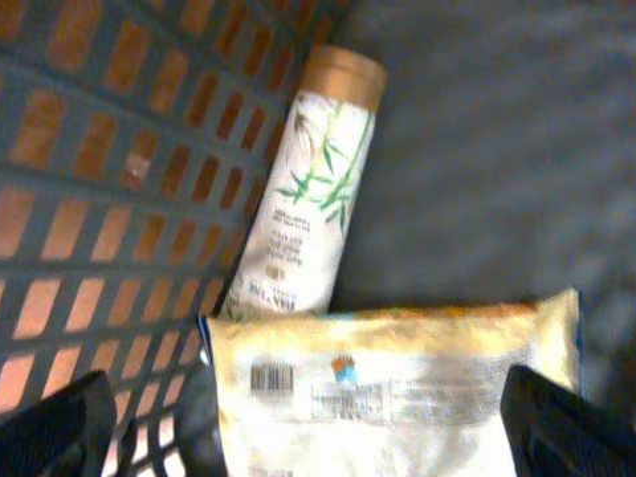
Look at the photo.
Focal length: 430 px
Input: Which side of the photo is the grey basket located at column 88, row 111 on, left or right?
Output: left
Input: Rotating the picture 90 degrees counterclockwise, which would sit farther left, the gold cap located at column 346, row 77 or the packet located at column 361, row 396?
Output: the gold cap
